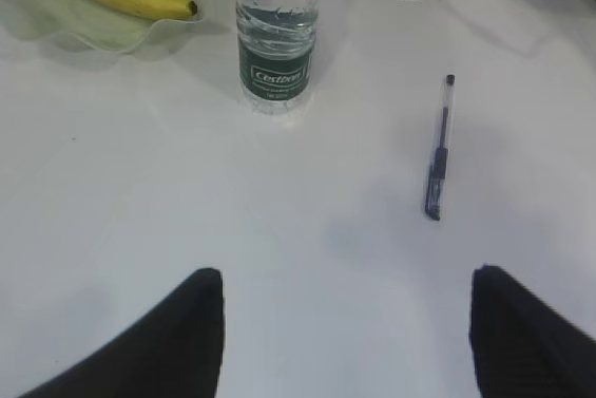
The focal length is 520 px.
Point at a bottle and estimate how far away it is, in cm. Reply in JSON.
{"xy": [277, 4], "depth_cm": 35.0}
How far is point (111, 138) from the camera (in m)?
0.422
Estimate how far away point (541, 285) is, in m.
0.412
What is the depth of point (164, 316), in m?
0.094
